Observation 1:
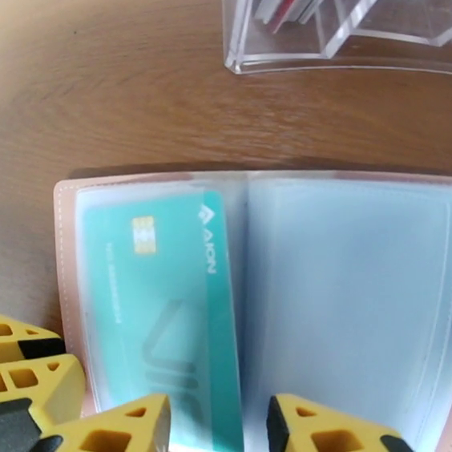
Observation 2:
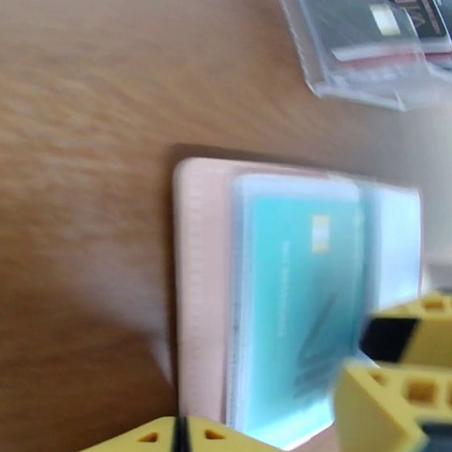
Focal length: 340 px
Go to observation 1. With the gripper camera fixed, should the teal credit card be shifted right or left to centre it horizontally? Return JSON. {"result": "right"}
